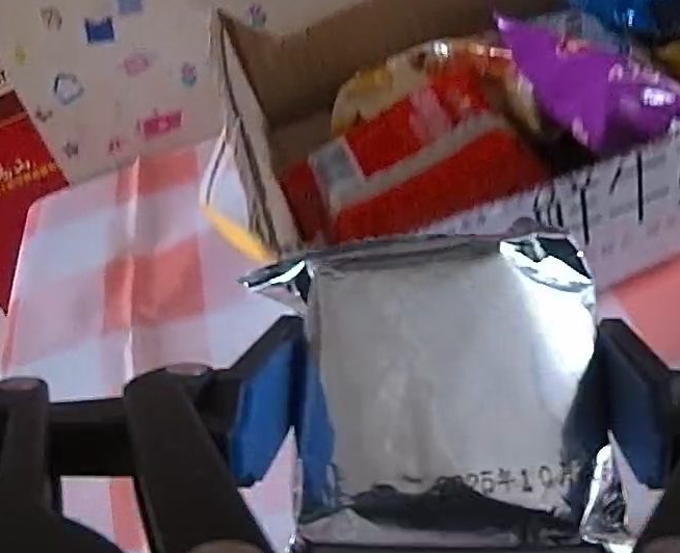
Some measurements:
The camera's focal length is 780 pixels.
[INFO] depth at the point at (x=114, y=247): 40.7 centimetres.
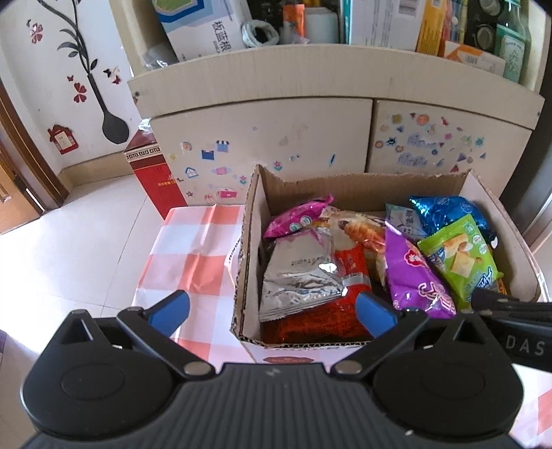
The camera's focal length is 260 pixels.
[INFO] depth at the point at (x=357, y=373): 5.7 centimetres.
